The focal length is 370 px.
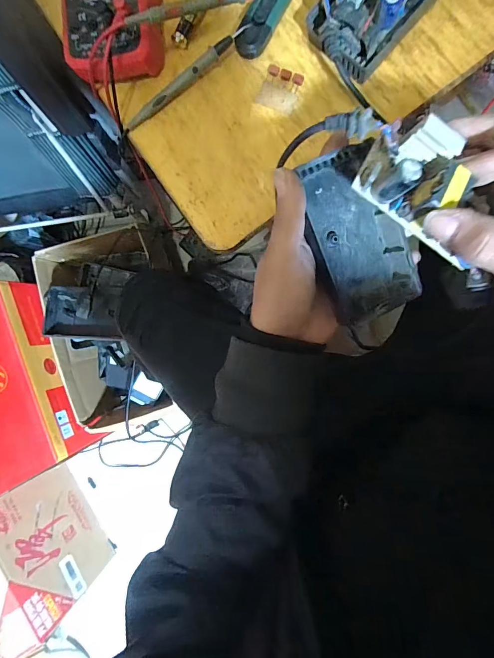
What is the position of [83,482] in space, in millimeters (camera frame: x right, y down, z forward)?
(-439, 410, 982)

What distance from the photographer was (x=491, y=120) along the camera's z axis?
22.4 centimetres

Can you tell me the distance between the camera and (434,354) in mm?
305

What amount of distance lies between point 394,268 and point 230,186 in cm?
17.6

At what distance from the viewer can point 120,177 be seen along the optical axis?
0.70 meters

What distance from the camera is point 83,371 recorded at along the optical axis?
33.20 inches

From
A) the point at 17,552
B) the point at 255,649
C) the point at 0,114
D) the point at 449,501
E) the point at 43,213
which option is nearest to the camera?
the point at 255,649

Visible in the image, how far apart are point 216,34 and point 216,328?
1.008 ft

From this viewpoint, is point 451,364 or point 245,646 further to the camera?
point 451,364

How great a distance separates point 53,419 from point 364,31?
771 millimetres

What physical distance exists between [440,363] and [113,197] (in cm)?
62.1

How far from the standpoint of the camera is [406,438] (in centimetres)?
31.0

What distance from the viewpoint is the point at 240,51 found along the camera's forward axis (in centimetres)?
34.7

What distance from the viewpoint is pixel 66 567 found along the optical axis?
849mm

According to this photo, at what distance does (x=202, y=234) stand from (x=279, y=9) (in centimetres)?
21.5

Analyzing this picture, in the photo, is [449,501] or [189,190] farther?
[189,190]

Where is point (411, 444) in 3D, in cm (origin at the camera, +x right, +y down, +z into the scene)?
(13.8, 9.7, 30.8)

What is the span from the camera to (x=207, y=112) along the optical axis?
360mm

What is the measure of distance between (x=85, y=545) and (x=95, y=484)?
144 mm

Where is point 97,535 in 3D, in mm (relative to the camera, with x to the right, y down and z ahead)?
(-393, 542, 961)

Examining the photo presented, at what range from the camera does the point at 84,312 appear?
738 mm

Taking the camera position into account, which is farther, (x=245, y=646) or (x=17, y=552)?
(x=17, y=552)

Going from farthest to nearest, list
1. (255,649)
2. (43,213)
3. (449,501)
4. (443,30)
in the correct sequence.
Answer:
1. (43,213)
2. (443,30)
3. (449,501)
4. (255,649)
